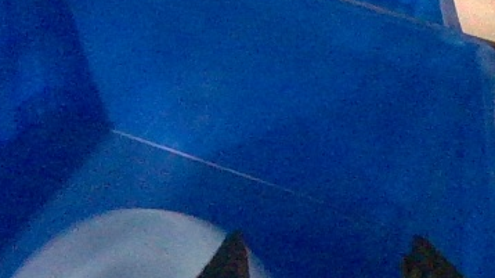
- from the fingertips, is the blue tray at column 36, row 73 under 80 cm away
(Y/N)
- Y
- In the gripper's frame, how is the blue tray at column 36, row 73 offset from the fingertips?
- left by 19.2 cm / down by 10.8 cm / forward by 30.3 cm
